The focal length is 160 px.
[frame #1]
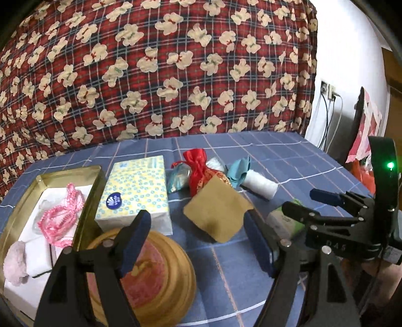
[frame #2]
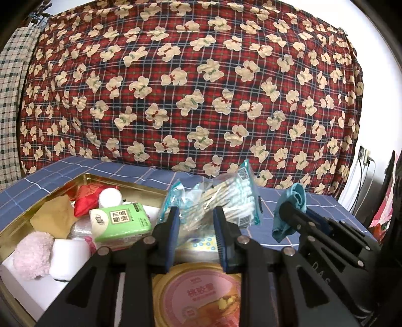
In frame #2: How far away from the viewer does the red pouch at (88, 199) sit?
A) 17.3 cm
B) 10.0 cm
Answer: A) 17.3 cm
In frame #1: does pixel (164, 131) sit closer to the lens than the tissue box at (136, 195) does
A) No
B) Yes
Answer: A) No
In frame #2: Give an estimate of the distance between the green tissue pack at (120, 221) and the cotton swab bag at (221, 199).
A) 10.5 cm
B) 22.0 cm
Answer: A) 10.5 cm
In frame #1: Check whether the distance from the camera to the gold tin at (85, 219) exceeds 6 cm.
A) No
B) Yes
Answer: B) Yes
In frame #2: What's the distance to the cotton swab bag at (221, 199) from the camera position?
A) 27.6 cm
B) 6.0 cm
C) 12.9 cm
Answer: C) 12.9 cm
